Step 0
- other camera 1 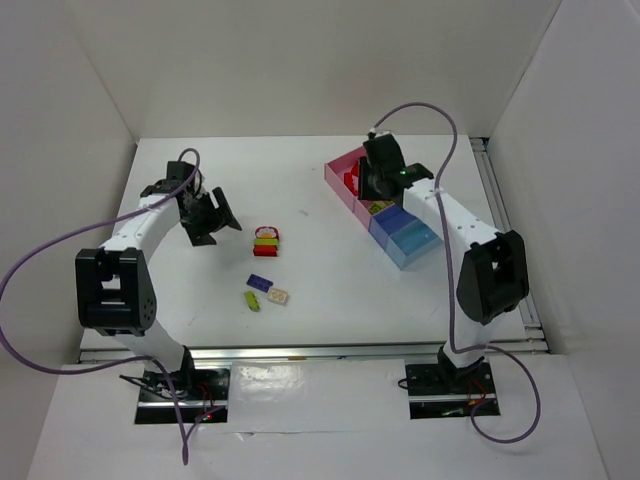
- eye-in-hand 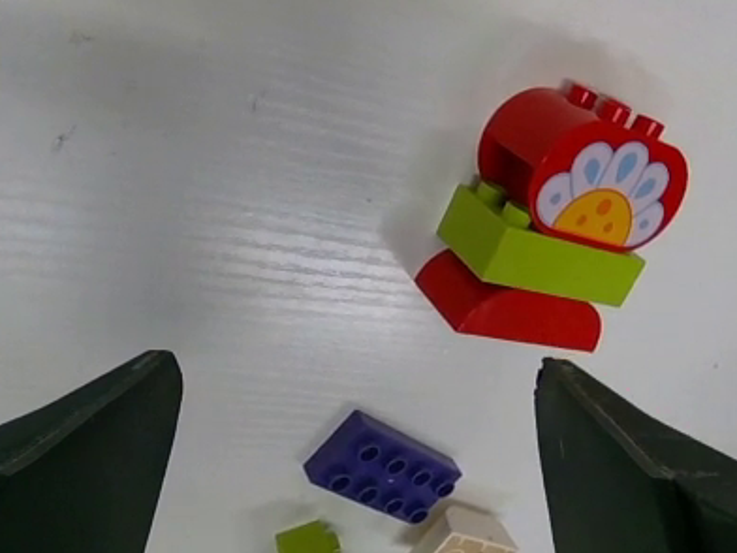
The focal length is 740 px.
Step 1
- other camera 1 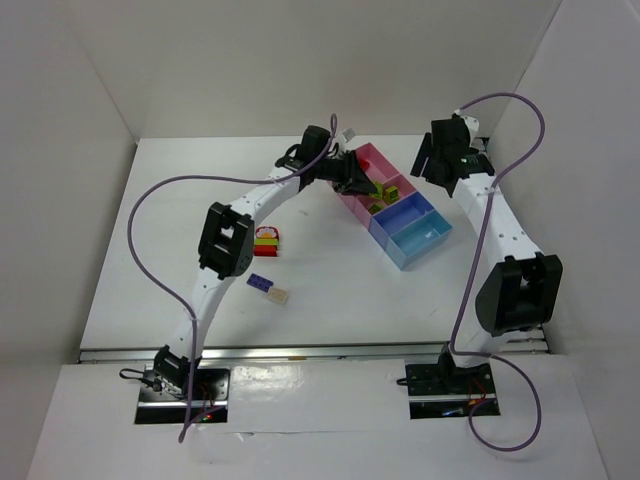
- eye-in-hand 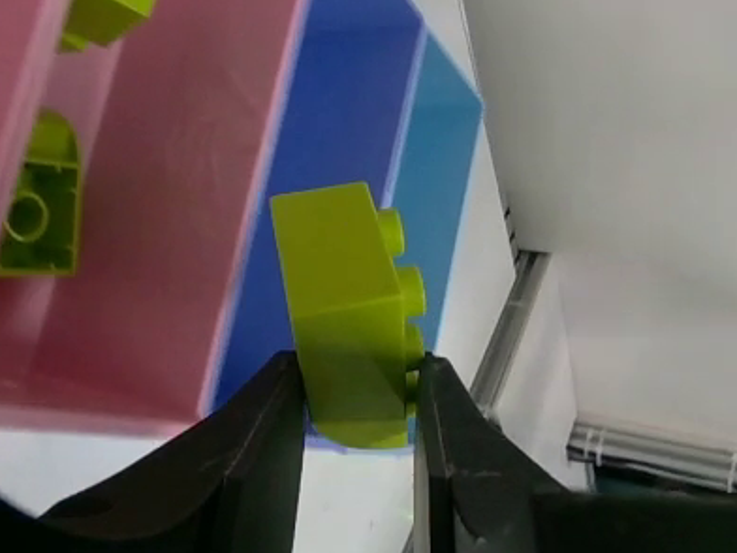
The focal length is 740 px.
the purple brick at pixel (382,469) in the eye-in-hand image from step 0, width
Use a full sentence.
A gripper closing on the purple brick at pixel (382,469) in the eye-in-hand image from step 0 needs an opening of about 33 mm.
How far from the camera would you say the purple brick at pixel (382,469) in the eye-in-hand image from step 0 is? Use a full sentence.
The camera's distance to the purple brick at pixel (382,469) in the eye-in-hand image from step 0 comes out to 283 mm.
